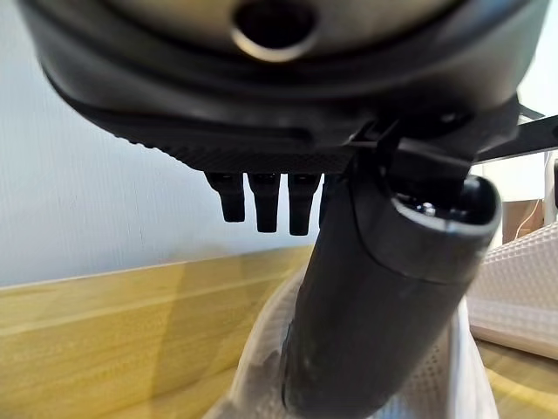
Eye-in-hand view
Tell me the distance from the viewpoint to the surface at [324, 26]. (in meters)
roughly 0.044 m
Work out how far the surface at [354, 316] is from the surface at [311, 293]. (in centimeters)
roughly 1.3 cm
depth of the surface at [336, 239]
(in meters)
roughly 0.066 m
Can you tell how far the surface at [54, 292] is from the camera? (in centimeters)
roughly 15.5 cm
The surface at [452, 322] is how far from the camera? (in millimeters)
roughly 107 mm
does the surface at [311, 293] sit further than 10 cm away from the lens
no
